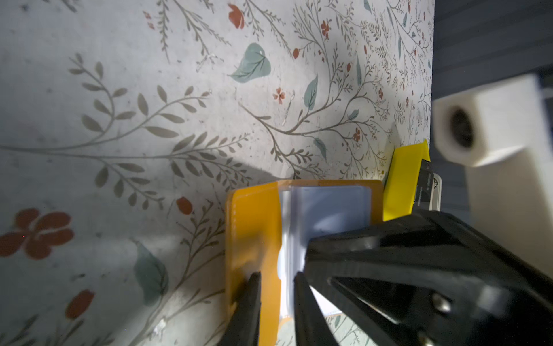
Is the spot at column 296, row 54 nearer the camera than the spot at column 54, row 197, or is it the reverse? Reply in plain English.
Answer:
Pretty sure it's the spot at column 54, row 197.
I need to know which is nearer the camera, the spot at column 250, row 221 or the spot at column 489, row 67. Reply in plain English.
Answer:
The spot at column 250, row 221 is in front.
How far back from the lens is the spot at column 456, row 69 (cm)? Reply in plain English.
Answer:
Somewhere near 48.7cm.
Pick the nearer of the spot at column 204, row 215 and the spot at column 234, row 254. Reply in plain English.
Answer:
The spot at column 234, row 254 is nearer the lens.
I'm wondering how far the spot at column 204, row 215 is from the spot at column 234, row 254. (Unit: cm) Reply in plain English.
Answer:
3.3cm or so.
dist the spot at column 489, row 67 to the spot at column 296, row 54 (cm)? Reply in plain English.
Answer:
They're about 58.1cm apart.
